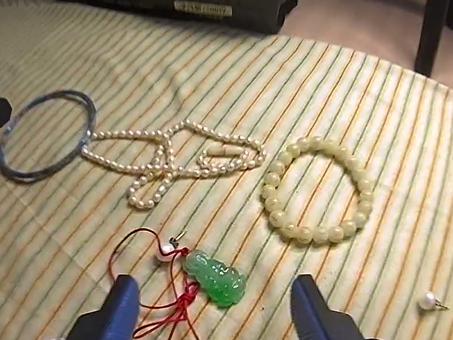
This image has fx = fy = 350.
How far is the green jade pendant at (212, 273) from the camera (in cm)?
15.7
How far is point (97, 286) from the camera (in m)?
0.151
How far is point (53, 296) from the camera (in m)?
0.149
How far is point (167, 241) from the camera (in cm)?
16.1
